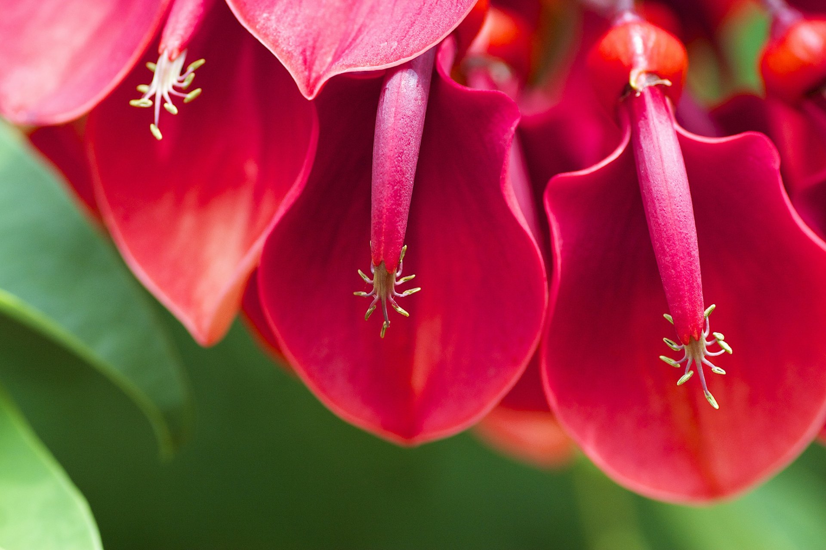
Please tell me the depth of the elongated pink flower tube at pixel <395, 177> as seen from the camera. 12.9 cm or so.
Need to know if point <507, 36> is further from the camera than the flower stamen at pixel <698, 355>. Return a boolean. True
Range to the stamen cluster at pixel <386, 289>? About 13.3 cm from the camera.
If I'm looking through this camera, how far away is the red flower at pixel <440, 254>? That's 14.5 cm.
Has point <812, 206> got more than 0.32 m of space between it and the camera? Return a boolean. False
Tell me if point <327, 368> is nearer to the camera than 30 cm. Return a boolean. True
